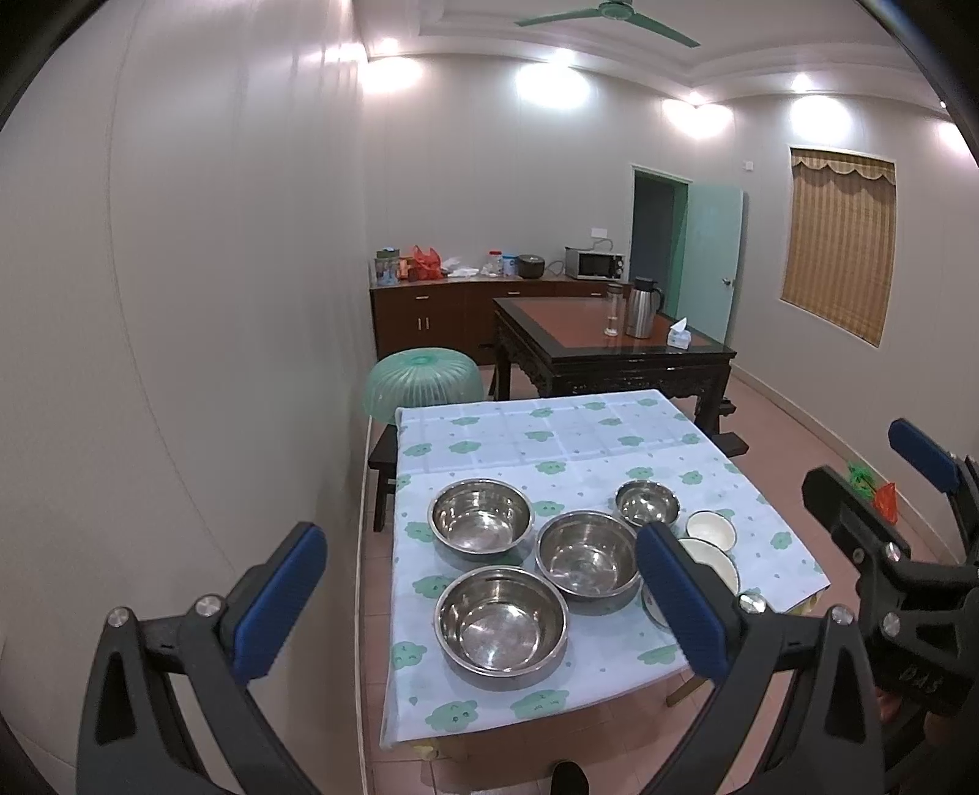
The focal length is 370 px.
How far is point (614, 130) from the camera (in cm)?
273.7
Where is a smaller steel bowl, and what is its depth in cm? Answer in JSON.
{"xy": [481, 517], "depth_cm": 67.6}
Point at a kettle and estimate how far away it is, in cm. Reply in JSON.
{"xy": [647, 299], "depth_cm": 141.8}
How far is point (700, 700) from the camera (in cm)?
85.2
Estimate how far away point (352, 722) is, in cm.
72.7
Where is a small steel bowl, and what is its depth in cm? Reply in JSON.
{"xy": [586, 550], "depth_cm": 59.9}
